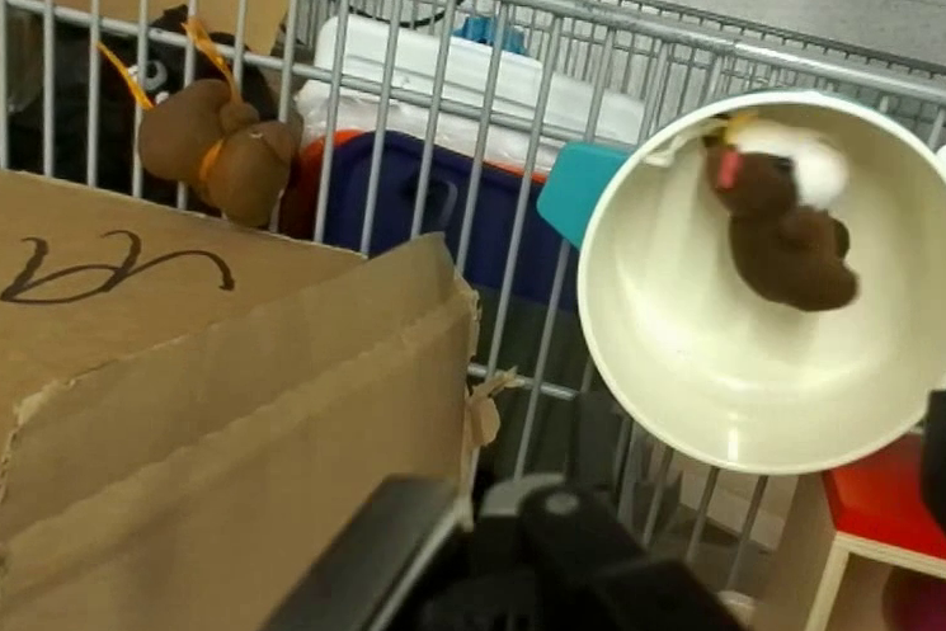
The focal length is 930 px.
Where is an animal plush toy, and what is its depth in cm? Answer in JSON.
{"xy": [206, 142], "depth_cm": 35.2}
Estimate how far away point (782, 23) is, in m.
1.010
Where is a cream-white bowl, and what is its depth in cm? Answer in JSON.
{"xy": [776, 390], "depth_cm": 34.1}
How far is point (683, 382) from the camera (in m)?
0.334
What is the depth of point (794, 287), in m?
0.320
